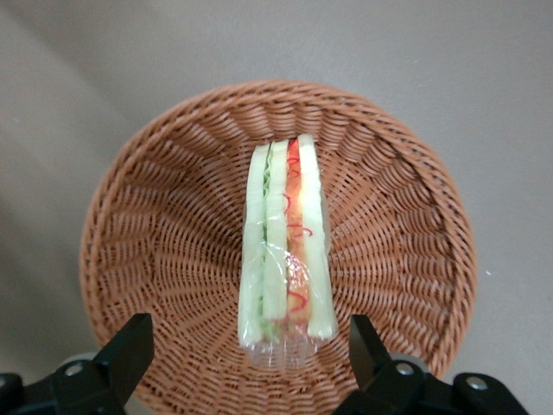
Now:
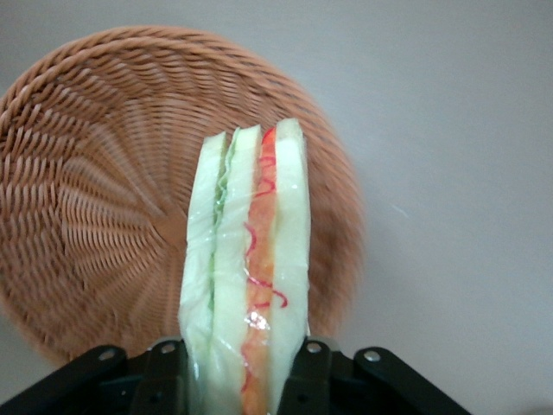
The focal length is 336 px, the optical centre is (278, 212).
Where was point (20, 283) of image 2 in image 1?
[115, 310]
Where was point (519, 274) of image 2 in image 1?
out of view
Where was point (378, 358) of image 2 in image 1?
on the gripper
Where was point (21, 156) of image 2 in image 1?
[138, 188]
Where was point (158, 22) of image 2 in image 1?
[286, 71]
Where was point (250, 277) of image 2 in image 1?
moved
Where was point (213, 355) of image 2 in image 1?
moved
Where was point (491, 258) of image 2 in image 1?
out of view
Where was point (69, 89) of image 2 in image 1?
[202, 129]
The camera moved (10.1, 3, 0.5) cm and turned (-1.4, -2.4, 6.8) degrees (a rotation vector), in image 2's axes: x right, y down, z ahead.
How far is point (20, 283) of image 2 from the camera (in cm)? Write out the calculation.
Match in image 1: (115, 310)
Lens distortion: small
Without the rotation = (115, 310) rotated by (1.4, 2.4, -6.8) degrees = (145, 317)
Parallax in x = 145 - 20 = 125 px
Pixels from centre = 145 - 278 = -133 px
Depth = (focal length * move right - pixels from centre * move ahead) / parallax = (336 * 10.1 - (-133) * 0.5) / 125 = (3393.6 - (-66.5)) / 125 = 3460.1 / 125 = 27.7 cm
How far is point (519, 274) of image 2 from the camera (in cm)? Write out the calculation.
Match in image 1: out of view, so can't triangulate
Depth ≈ 30.1 cm
